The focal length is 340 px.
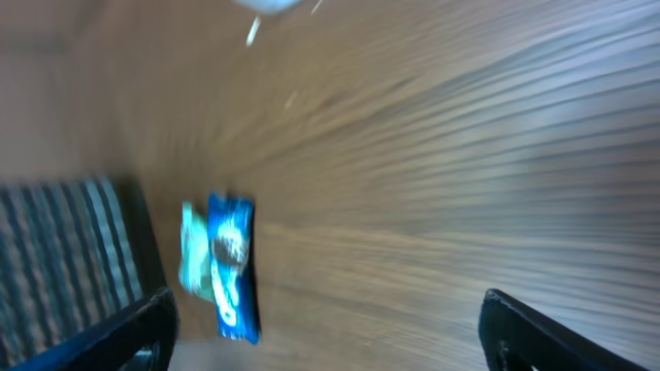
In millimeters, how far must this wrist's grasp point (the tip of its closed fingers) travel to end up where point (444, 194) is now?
175

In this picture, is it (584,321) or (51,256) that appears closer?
(584,321)

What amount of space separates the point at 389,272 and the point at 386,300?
2.9 centimetres

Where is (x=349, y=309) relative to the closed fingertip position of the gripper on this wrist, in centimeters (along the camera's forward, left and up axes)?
(23.5, -2.2, -8.9)

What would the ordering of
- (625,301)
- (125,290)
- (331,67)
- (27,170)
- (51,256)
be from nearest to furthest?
(625,301)
(331,67)
(51,256)
(125,290)
(27,170)

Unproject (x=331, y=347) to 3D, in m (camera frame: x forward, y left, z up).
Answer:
(0.358, -0.005, -0.176)

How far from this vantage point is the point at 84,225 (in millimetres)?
511

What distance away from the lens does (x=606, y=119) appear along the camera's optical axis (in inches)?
7.05

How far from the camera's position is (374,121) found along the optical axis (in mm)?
268

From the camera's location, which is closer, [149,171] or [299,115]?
[299,115]

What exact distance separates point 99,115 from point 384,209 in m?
0.624

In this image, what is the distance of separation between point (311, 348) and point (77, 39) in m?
0.703

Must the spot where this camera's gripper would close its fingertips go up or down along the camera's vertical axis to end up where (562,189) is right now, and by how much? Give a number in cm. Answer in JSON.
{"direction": "up", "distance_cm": 3.2}

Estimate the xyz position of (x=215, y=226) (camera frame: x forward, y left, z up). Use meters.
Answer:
(0.382, 0.128, -0.048)

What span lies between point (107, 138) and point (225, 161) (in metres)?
0.379

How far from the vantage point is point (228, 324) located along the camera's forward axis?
0.426 metres

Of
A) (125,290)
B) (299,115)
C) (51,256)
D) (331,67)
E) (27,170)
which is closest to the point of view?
(331,67)

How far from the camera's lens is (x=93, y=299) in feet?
1.678

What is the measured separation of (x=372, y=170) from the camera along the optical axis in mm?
279

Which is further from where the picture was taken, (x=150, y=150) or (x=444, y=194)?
(x=150, y=150)

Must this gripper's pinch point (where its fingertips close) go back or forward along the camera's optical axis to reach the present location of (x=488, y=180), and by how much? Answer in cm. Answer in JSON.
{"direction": "forward", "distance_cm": 12.9}

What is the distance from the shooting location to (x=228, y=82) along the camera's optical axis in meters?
0.374

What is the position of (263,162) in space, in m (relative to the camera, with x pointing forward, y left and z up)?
(0.365, 0.069, 0.024)

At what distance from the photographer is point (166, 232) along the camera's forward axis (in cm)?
55.7

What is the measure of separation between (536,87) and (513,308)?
16.7cm

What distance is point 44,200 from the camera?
475mm

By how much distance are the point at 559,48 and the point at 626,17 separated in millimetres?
29
